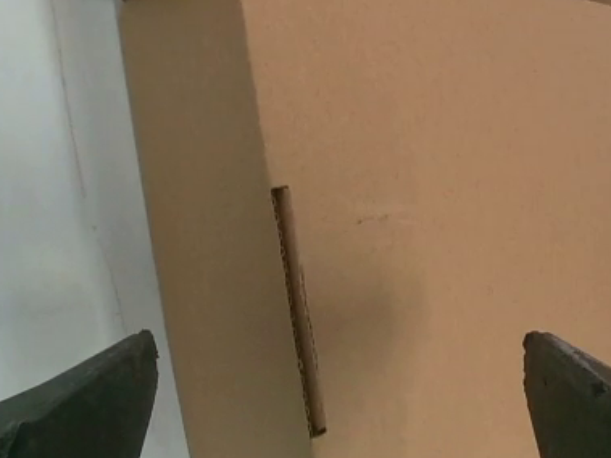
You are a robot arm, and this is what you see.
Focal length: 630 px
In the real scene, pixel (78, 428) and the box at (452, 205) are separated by 4.9 inches, point to point.
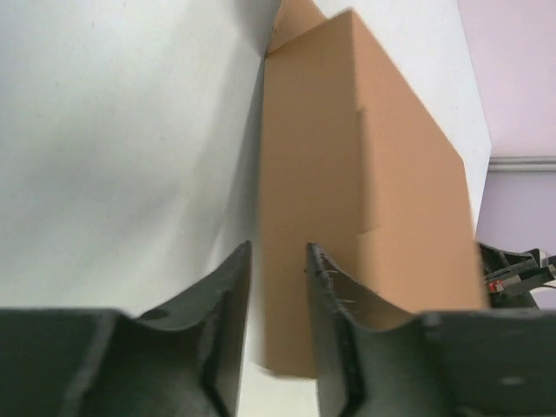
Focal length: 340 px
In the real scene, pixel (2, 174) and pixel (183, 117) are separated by 3.2 inches, point to point.
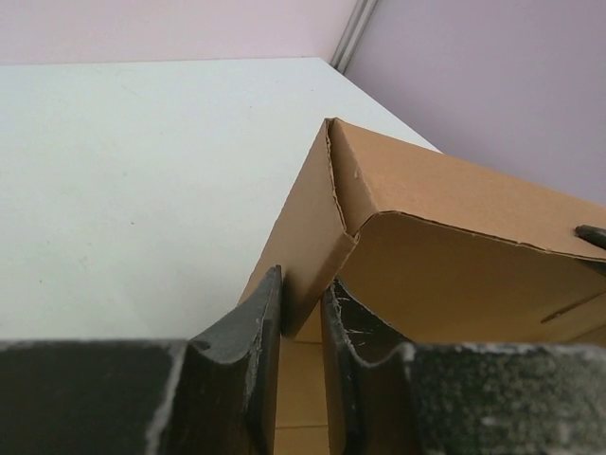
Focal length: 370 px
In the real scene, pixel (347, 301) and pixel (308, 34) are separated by 26.2 inches, point to point.
